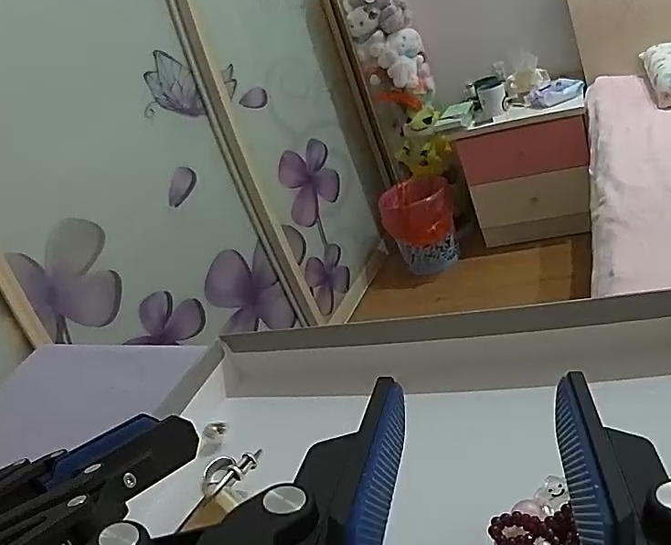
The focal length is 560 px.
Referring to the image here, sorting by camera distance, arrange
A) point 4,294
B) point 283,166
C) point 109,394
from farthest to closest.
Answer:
point 283,166, point 4,294, point 109,394

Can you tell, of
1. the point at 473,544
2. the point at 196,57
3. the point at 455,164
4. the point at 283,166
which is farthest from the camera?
the point at 455,164

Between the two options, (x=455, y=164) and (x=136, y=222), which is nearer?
(x=136, y=222)

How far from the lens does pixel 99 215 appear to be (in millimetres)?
1173

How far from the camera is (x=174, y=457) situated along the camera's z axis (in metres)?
0.201

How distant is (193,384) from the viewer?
34.8 cm

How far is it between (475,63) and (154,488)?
2018mm

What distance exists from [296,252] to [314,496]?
5.518ft

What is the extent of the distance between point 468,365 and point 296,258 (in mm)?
1481

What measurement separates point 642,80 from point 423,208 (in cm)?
87.2

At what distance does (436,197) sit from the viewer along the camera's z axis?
188.7 centimetres

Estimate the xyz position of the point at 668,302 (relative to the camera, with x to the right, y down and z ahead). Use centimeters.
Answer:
(15.7, 1.6, 23.6)

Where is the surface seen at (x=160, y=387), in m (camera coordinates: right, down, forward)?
(-0.141, 0.088, 0.425)

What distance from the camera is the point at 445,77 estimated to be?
6.779 ft

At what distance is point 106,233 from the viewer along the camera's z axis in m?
1.185

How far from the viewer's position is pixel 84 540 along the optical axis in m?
0.129

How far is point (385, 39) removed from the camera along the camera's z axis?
1.896 m

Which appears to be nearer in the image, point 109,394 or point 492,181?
point 109,394

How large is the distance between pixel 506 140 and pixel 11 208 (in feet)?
4.813

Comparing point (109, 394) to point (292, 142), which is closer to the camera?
point (109, 394)

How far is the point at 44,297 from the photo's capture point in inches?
40.21

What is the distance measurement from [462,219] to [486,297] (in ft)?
1.518

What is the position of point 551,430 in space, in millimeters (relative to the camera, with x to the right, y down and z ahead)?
(95, 73, 236)
